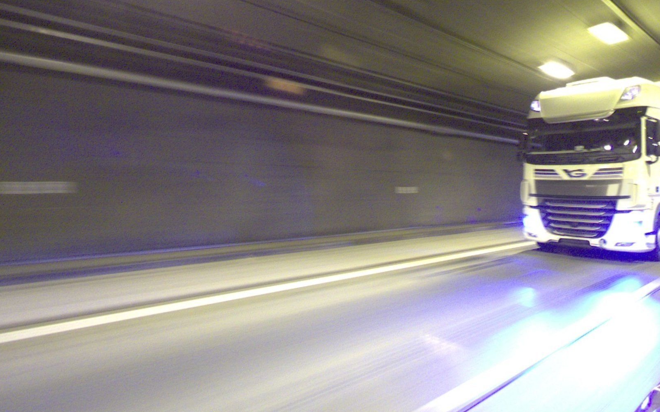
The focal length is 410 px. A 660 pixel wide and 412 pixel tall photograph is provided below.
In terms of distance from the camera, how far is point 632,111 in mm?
8047

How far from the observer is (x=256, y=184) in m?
10.2

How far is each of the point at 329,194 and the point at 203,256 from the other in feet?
14.3

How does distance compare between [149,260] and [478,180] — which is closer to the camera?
[149,260]

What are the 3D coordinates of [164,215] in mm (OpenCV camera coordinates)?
(-3532, 186, 8800)

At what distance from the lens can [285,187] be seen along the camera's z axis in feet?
35.1

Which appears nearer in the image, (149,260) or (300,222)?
(149,260)

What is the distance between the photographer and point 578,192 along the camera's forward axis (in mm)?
10714

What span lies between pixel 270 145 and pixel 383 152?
4212 millimetres

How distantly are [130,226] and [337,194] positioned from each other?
555 cm

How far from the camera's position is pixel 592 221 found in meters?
8.59

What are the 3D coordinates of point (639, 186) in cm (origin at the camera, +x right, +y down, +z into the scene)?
(612, -37, 788)

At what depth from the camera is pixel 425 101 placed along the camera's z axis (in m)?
13.3

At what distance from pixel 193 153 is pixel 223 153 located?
714 millimetres

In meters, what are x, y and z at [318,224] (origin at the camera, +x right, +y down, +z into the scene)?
(-0.32, 0.48, 11.39)

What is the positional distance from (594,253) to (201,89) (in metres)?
9.50

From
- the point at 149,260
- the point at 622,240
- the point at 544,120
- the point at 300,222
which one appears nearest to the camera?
the point at 149,260

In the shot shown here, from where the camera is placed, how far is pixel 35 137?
7379 mm

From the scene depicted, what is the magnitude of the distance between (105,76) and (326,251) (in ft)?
18.6

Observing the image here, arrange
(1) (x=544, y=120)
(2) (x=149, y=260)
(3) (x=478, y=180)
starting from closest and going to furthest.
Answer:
(2) (x=149, y=260)
(1) (x=544, y=120)
(3) (x=478, y=180)

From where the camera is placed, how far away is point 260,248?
9285mm

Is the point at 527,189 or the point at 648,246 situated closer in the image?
the point at 648,246

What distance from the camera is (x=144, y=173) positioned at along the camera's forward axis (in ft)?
28.0
